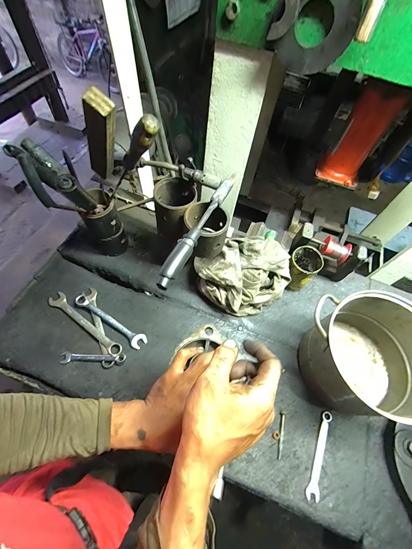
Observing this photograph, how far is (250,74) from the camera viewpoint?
0.53 metres

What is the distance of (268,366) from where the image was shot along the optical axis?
0.26 m

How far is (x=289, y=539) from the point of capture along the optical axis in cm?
106.0

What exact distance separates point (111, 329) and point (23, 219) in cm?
210.4

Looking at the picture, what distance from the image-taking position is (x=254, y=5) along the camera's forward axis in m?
0.43

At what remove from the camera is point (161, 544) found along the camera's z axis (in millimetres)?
204

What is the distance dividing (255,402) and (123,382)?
15.95 inches

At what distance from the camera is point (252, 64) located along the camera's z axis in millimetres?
509

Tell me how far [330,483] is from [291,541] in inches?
37.74

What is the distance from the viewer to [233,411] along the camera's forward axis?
0.739 feet

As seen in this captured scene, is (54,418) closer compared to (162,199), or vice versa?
(54,418)

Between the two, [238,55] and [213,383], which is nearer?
[213,383]

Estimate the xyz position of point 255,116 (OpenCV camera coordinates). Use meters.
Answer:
(0.120, -0.383, 0.594)

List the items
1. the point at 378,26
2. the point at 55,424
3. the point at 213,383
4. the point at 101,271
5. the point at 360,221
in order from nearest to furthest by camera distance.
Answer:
the point at 213,383 → the point at 55,424 → the point at 378,26 → the point at 101,271 → the point at 360,221

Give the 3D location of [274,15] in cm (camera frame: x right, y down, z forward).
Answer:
(11.9, -45.0, 42.4)

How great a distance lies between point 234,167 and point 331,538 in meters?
1.53

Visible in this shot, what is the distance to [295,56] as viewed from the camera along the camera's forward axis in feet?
1.50

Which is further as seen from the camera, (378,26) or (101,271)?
(101,271)

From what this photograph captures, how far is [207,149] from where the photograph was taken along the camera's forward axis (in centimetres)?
70.3

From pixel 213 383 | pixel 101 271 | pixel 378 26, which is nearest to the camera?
pixel 213 383

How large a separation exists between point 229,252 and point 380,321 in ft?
1.22

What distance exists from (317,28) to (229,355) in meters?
0.57

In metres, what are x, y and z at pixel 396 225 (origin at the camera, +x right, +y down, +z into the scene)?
(0.781, -0.199, 1.003)
